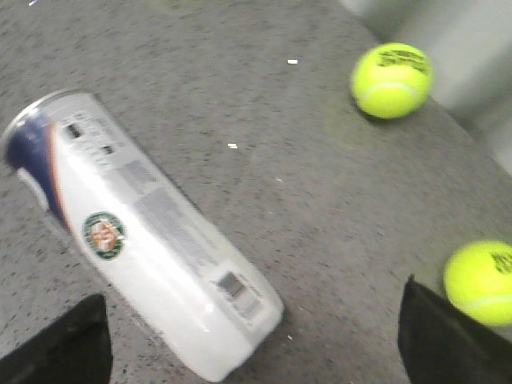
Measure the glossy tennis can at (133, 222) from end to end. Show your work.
True size ≈ 20.2 cm
Endpoints: (26, 108), (253, 350)
Apparent size = √((253 − 26)² + (350 − 108)²) = 332 px
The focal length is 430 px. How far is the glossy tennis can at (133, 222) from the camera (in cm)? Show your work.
Depth = focal length × true size / apparent size = 430 × 20.2 / 332 = 26.2 cm
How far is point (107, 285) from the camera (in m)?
0.316
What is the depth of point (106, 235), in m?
0.259
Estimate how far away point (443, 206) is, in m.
0.412
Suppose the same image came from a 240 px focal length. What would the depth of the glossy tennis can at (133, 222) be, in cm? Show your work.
Depth = focal length × true size / apparent size = 240 × 20.2 / 332 = 14.6 cm
